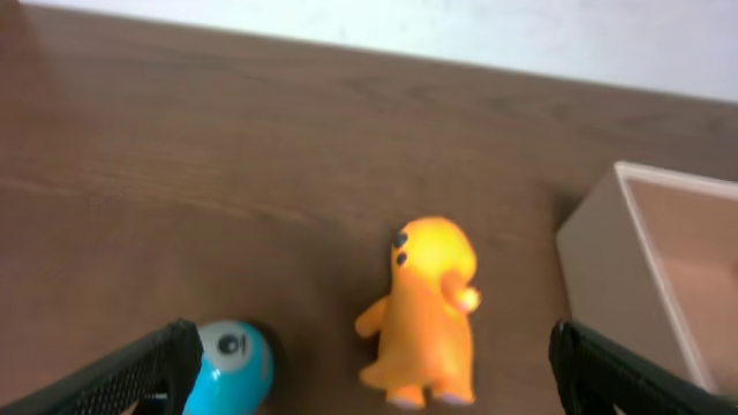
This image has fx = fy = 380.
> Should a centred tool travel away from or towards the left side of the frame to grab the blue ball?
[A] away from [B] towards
B
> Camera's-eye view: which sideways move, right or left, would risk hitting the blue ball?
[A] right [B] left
B
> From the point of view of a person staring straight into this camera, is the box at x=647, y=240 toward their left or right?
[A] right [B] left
B
